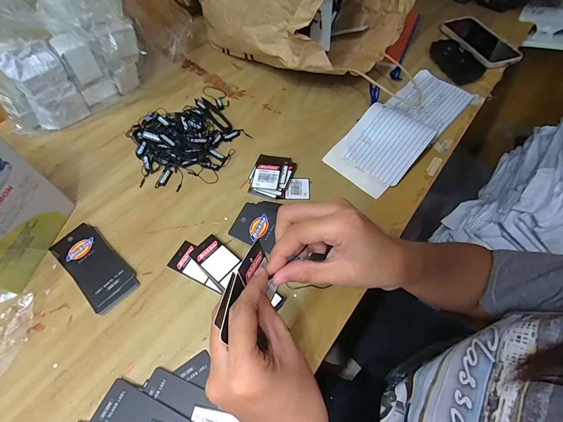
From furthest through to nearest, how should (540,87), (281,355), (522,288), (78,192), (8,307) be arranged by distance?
1. (540,87)
2. (78,192)
3. (8,307)
4. (522,288)
5. (281,355)

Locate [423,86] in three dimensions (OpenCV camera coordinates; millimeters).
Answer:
(244, -213, 509)

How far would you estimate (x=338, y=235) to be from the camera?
0.646 ft

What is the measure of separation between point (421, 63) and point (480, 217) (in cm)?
38.3

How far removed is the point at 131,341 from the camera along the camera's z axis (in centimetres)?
31.4

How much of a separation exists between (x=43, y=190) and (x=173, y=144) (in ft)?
0.554

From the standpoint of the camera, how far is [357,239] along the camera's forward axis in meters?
0.198

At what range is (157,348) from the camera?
0.311m

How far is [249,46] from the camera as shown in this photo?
1.586 feet

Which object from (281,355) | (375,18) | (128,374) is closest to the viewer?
(281,355)

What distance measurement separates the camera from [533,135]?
756 mm

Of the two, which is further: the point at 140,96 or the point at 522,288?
the point at 140,96

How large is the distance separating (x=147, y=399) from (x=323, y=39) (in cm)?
60.3

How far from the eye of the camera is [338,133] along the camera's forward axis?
472mm

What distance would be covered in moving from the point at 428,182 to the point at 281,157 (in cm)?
21.4

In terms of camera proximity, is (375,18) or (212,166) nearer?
(212,166)

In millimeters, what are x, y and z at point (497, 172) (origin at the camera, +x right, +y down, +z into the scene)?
(595, -106, 814)

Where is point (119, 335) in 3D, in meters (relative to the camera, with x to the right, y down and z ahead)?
(-0.173, 0.133, 0.316)

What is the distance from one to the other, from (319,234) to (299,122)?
333 millimetres

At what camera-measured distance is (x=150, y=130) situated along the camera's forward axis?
0.441m

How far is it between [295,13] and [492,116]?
3.243 ft

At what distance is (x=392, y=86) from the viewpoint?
1.736 feet

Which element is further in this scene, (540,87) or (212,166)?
(540,87)
